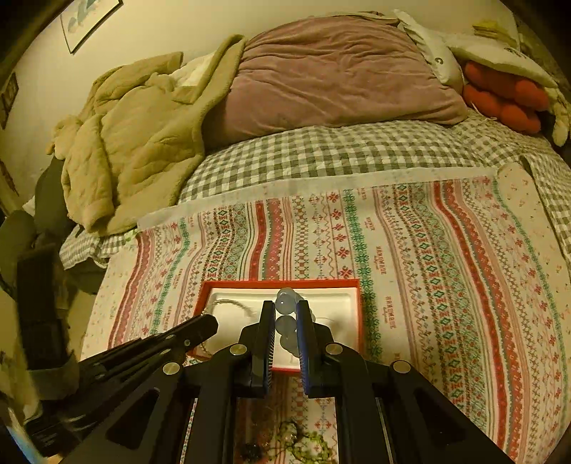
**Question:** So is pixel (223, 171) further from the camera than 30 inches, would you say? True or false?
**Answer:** False.

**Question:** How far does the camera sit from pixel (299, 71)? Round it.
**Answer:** About 45 centimeters.

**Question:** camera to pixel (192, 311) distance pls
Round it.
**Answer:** About 29 centimeters.

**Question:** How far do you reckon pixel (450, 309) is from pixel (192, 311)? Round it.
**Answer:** About 34 centimeters.

